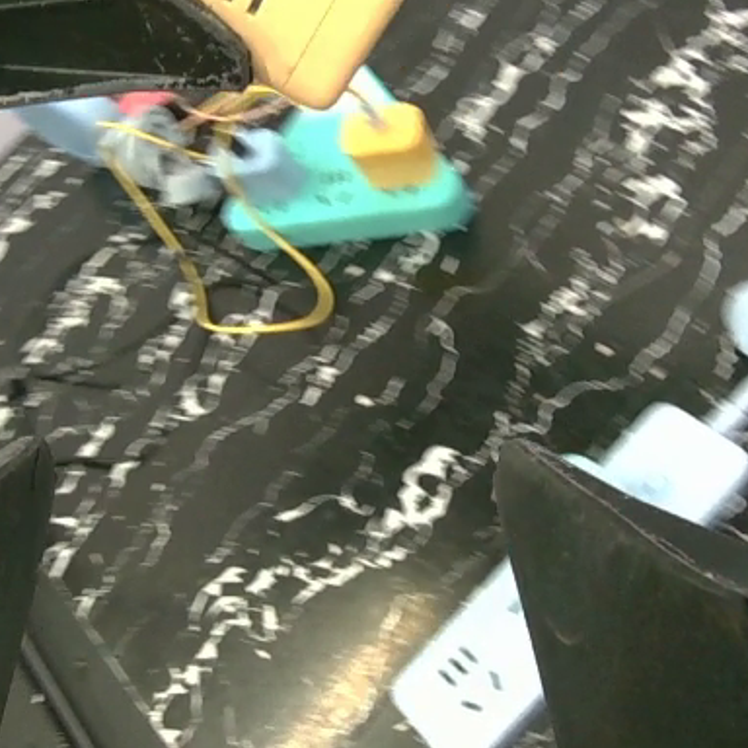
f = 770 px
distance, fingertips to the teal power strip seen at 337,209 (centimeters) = 33.0
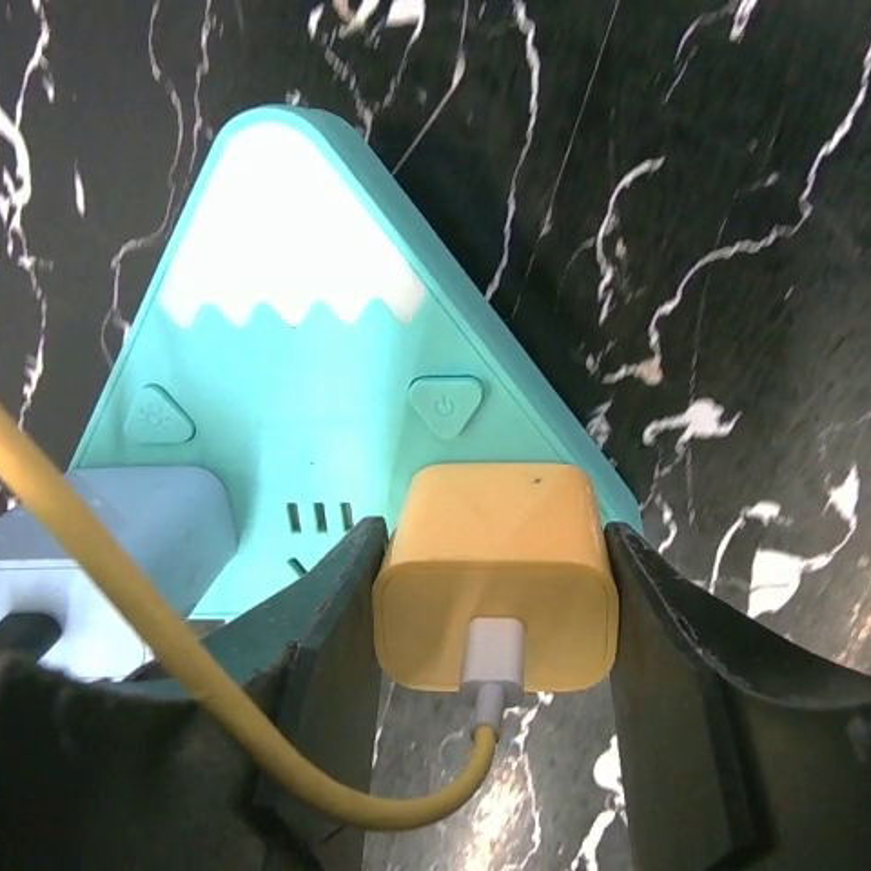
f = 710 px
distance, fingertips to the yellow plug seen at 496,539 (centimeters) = 2.6
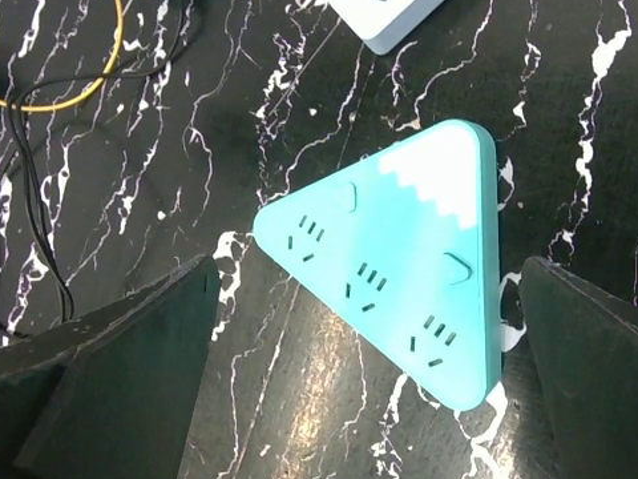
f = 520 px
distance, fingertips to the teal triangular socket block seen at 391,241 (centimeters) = 10.4
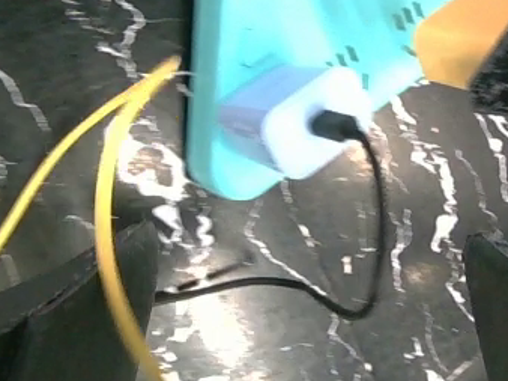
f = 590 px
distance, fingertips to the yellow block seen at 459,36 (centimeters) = 10.7
